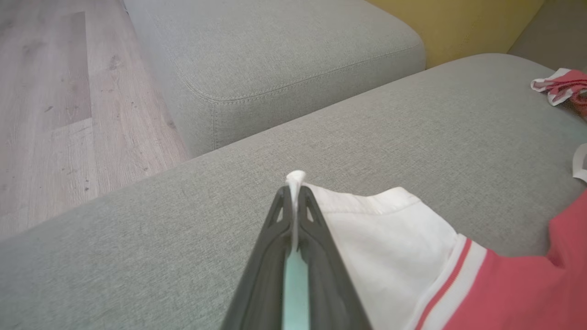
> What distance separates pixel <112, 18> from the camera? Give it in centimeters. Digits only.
126.0
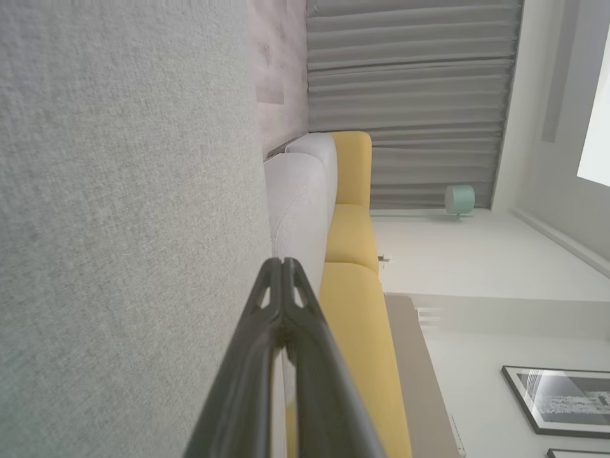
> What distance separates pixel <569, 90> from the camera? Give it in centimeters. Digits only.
290.5
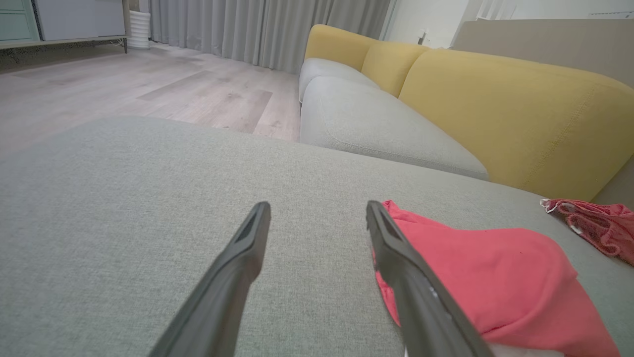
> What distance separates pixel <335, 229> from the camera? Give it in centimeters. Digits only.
26.2
